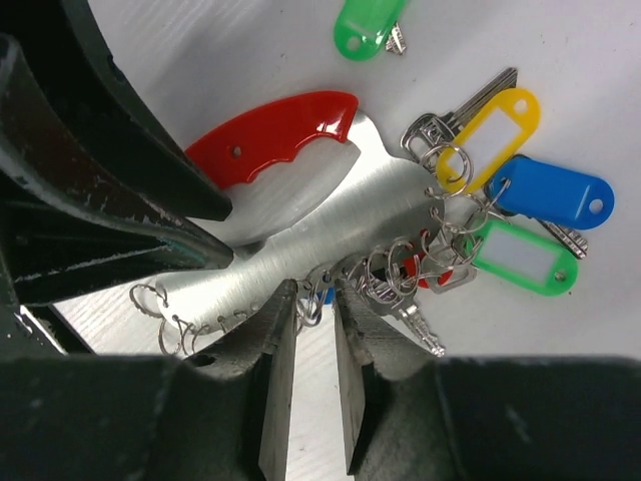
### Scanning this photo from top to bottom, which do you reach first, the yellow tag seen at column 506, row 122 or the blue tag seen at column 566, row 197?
the yellow tag

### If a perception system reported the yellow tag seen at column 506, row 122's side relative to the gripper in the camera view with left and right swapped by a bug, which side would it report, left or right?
left

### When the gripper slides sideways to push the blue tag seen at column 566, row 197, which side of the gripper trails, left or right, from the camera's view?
left

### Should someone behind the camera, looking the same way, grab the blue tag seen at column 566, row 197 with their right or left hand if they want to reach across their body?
left

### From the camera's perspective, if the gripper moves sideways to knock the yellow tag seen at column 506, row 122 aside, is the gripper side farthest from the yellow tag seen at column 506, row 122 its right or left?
left

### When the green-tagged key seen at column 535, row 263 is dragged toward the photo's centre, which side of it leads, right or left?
left

